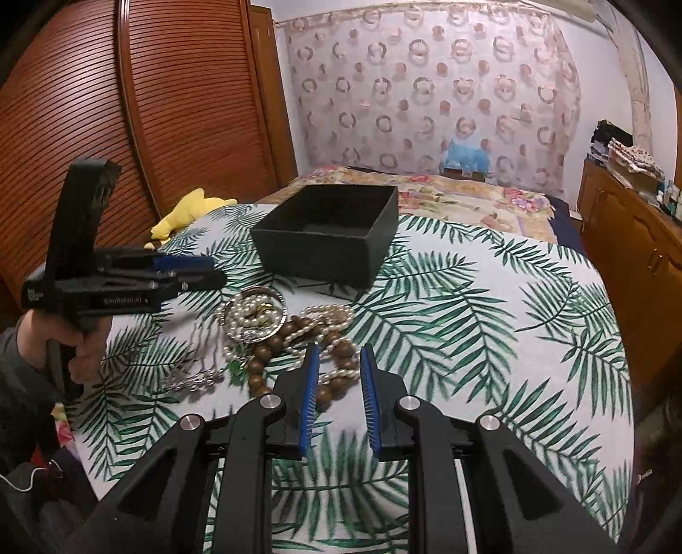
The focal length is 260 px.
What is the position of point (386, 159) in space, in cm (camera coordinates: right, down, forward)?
(39.0, -105.7, 196.2)

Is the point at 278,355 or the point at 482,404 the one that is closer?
the point at 482,404

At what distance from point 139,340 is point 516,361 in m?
0.374

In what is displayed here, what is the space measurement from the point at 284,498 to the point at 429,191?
1286 mm

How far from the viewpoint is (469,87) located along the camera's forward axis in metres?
1.297

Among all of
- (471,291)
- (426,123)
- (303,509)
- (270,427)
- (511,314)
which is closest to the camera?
(270,427)

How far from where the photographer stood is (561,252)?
0.249 meters

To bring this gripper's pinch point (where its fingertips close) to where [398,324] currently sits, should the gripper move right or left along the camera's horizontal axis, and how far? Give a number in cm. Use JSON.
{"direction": "right", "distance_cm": 4.8}

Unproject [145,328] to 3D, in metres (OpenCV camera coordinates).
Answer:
(-0.234, 0.049, 0.250)

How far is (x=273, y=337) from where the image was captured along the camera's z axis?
20.5cm

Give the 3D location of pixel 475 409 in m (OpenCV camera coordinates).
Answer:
(0.090, 0.081, 0.145)

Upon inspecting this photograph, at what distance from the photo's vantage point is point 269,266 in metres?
0.285

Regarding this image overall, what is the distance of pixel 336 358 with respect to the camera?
19.6 cm

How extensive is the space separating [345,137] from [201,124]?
141.0 cm

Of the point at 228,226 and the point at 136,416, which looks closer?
the point at 136,416

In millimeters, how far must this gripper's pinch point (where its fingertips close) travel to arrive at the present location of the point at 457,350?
105

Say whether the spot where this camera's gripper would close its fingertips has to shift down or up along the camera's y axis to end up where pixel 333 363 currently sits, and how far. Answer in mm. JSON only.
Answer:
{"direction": "down", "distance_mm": 21}

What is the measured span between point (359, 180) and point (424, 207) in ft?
1.574

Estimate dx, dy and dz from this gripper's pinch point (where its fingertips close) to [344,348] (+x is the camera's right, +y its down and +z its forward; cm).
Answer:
(0.3, 0.8, 5.9)

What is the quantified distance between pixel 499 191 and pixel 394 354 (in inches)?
51.48

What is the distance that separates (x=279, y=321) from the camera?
22.0 cm

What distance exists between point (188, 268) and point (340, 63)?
7.344 ft

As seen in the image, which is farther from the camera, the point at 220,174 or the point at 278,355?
the point at 220,174

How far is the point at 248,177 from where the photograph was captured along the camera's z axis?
1.214 m

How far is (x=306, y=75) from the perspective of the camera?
1697mm

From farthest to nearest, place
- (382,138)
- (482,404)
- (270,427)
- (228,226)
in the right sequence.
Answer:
(382,138)
(228,226)
(482,404)
(270,427)

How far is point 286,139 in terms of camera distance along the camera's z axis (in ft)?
6.843
